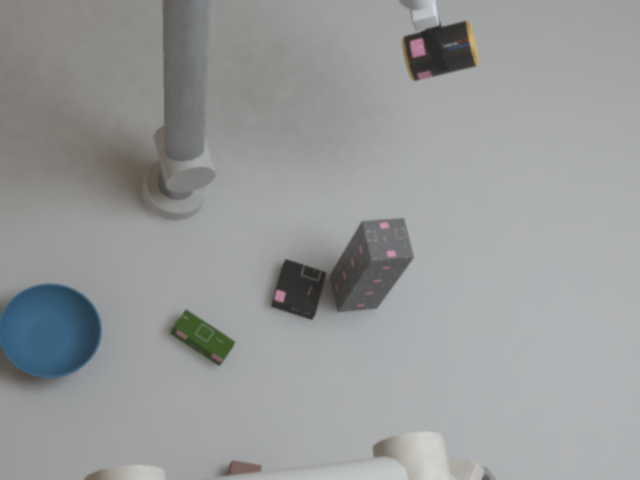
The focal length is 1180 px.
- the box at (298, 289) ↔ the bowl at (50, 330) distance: 1.4 feet
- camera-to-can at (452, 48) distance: 6.1 feet
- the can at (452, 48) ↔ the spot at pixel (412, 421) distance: 2.0 feet
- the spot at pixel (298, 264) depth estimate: 6.7 feet
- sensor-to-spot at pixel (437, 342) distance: 6.8 feet
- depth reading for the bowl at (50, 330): 6.2 feet
